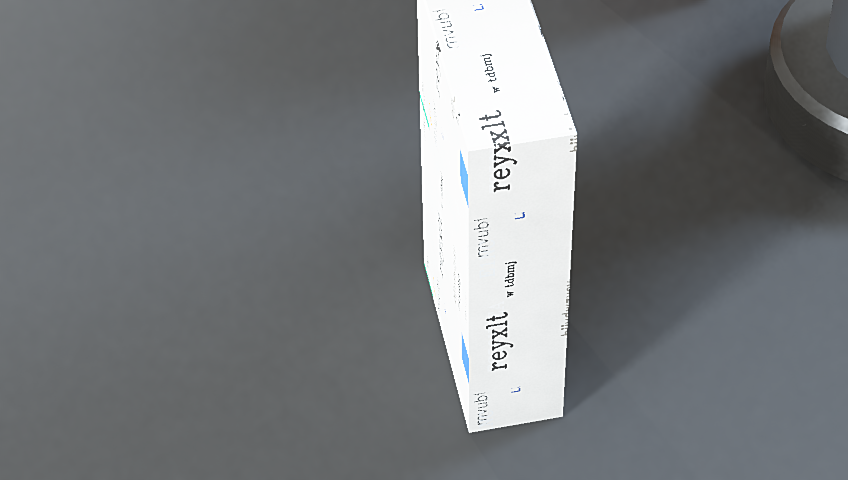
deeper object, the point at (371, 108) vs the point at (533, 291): the point at (371, 108)
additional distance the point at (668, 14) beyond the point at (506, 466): 0.165 metres
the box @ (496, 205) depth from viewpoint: 0.740 metres
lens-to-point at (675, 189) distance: 0.919 metres
